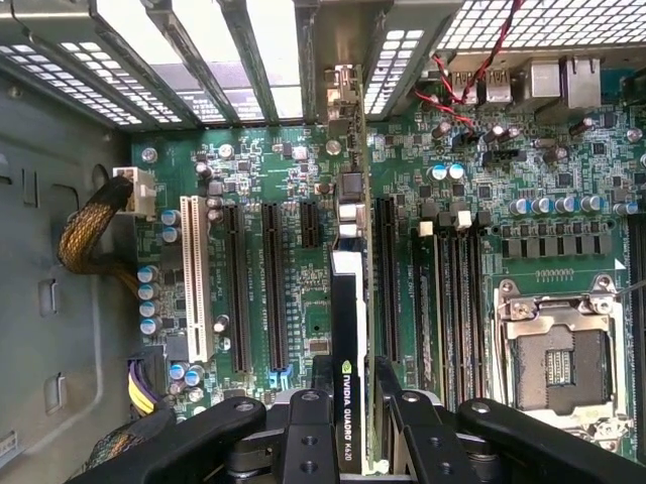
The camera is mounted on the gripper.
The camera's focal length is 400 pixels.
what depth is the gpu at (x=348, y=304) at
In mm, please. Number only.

141

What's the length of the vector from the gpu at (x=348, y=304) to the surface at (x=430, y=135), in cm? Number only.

12.0

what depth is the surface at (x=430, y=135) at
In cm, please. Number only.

21.6

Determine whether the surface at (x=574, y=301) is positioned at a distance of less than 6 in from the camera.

No.

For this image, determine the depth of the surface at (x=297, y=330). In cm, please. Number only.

21.7

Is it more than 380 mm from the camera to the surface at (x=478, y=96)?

No.

